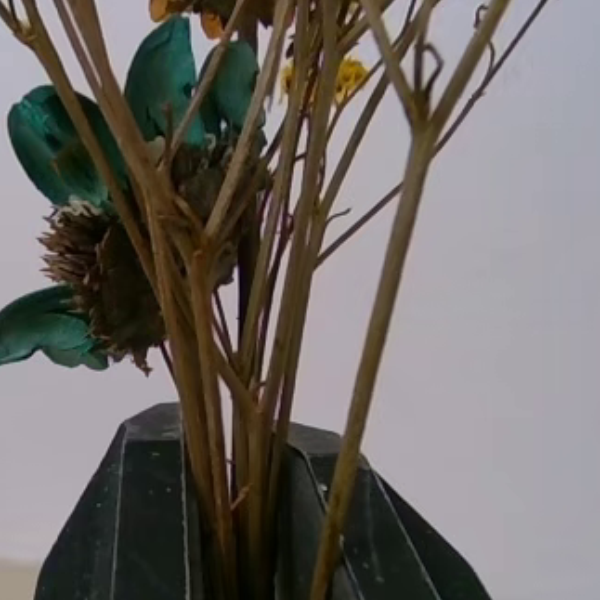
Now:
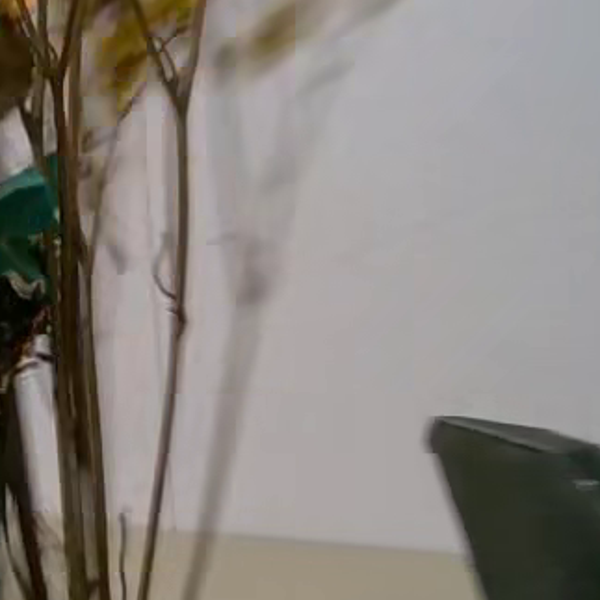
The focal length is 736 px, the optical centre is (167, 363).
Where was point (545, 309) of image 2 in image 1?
[598, 351]
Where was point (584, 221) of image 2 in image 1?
out of view
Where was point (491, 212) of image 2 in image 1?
[534, 253]
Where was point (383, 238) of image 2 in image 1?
[422, 284]
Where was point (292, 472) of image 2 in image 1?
hidden
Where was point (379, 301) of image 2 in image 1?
[422, 348]
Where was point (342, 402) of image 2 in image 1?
[389, 451]
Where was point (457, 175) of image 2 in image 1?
[497, 217]
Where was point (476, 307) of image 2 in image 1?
[524, 351]
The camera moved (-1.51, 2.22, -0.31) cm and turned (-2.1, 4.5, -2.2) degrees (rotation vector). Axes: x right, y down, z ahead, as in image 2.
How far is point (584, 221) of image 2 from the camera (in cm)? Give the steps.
In image 1: out of view, so can't triangulate
Depth: about 48.6 cm
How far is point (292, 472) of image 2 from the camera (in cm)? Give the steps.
In image 1: hidden, so can't triangulate
Depth: about 59.4 cm
